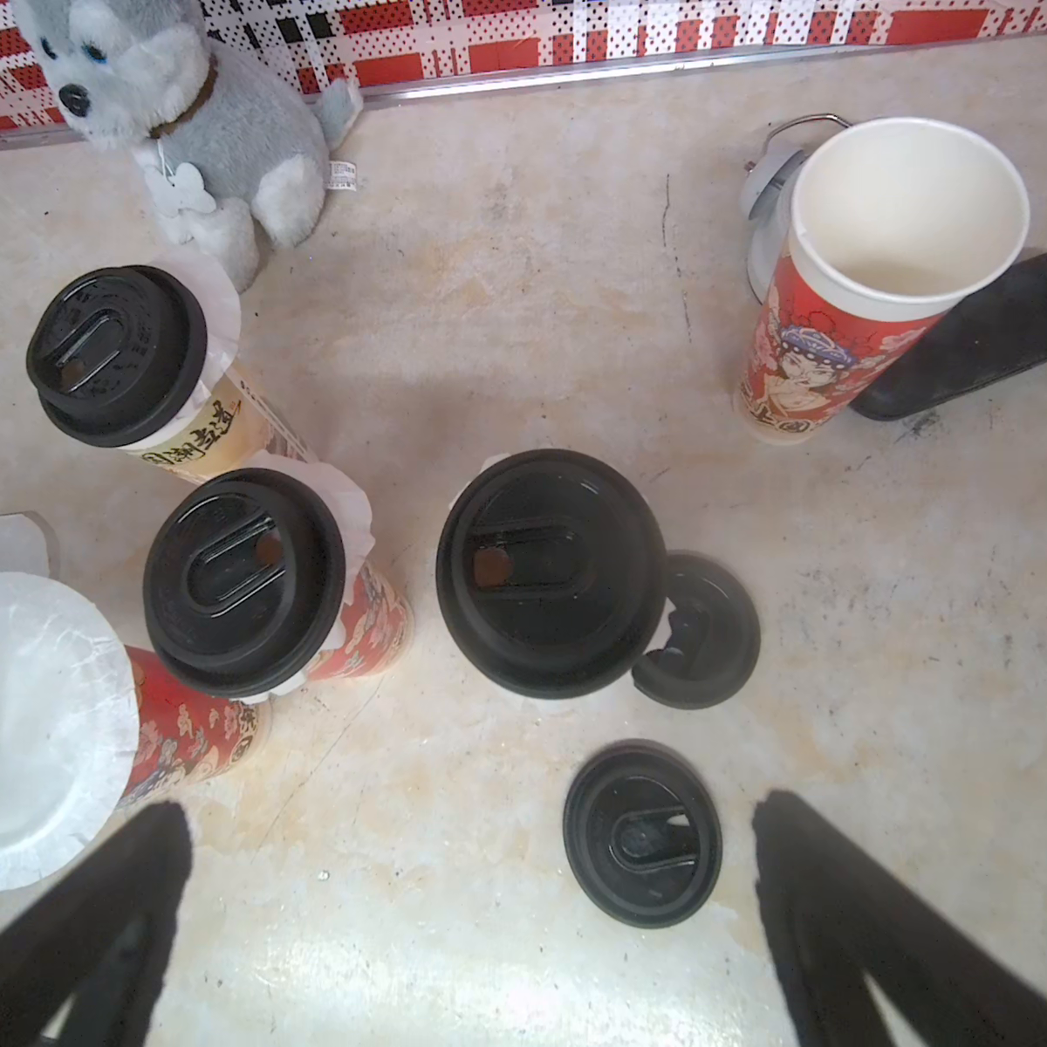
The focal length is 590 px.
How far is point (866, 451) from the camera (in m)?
0.390
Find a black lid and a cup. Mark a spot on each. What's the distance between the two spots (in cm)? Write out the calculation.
Black lid: at (246, 572), depth ≈ 23.8 cm
Cup: at (141, 383), depth ≈ 27.4 cm
Offset in the image plane ≈ 10.1 cm
Depth offset = 27.4 − 23.8 = 3.6 cm
Total distance = √(offset in the image plane² + depth offset²) = √(10.1² + 3.6²) = 10.7 cm
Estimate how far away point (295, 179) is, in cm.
48.5
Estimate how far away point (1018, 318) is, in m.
0.361
